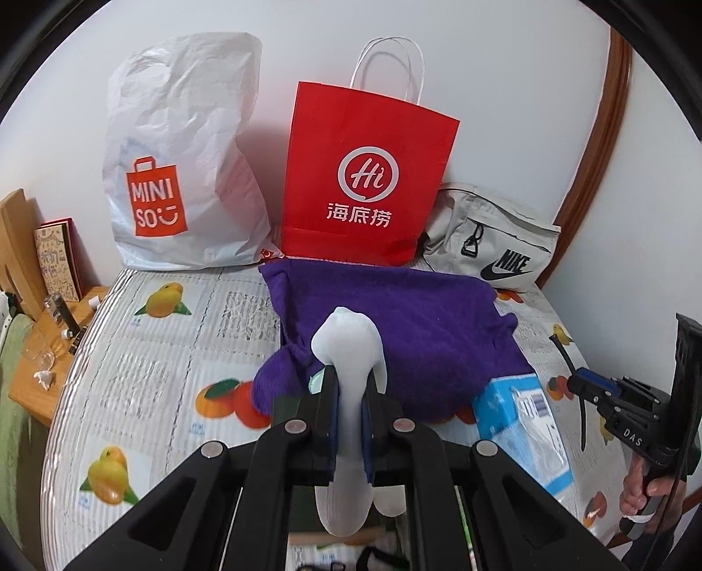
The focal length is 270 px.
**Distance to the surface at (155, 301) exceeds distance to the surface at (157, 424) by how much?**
102 mm

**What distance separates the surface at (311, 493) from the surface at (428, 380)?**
203 mm

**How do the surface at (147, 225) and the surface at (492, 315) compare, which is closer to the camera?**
The surface at (147, 225)

